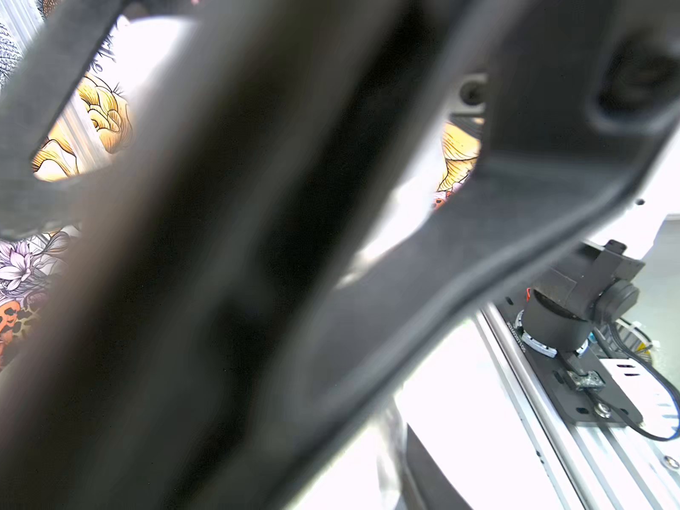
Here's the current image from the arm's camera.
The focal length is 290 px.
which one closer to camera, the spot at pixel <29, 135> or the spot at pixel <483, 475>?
spot at pixel <29, 135>
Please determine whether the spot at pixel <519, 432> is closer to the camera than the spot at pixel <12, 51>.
yes
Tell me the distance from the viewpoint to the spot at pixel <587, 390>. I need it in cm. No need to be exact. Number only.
34
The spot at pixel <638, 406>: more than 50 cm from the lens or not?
no
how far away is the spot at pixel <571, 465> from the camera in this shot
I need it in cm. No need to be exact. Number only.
31
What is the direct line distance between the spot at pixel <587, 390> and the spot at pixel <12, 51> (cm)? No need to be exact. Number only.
94
